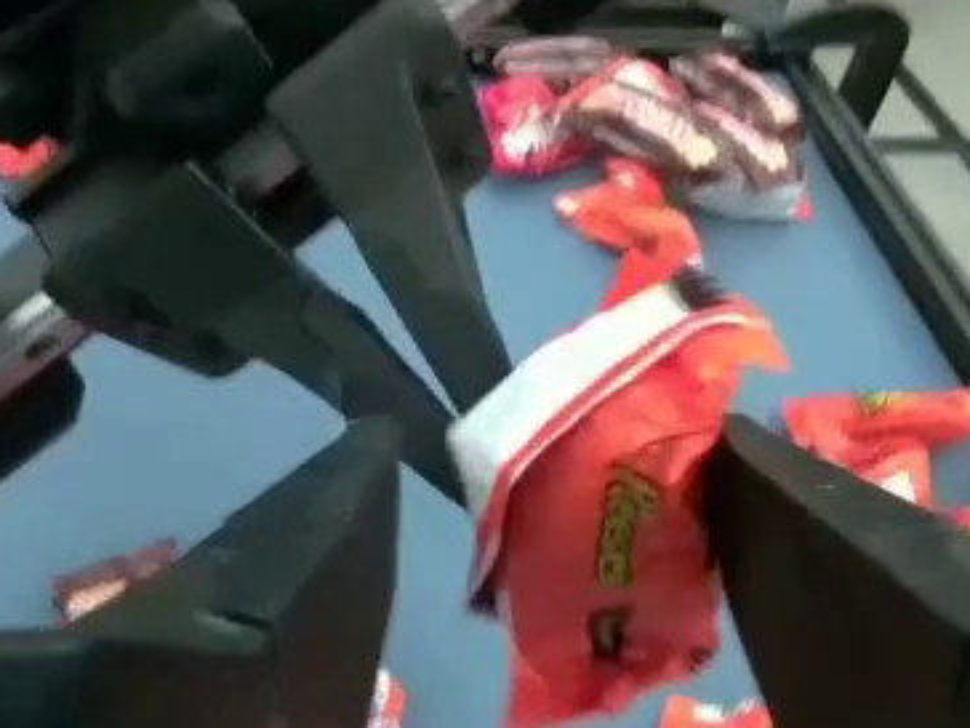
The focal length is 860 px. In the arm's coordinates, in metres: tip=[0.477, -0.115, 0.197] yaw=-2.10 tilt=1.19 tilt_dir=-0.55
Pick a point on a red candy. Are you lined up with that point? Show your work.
Red candy: pixel (614, 492)
Where the gripper would land if lowered straight down: (555, 453)
Error right in the picture ≈ 0.005 m
Error up in the picture ≈ -0.012 m
Picture right, in the arm's axes = (cos(yaw), sin(yaw)) = (cos(-2.10), sin(-2.10)) = (-0.505, -0.863)
Picture up, in the arm's axes = (-sin(yaw), cos(yaw)) = (0.863, -0.505)
Move = error right * picture right + error up * picture up = 0.005 * (-0.505, -0.863) + (-0.012) * (0.863, -0.505) = (-0.013, 0.002) m
Target = tip + move = (0.477, -0.115) + (-0.013, 0.002) = (0.464, -0.113) m
Distance to move = sqrt((-0.013)^2 + 0.002^2) = 0.013 m
Lined up (within 0.02 m)? 0.013 < 0.02, so yes
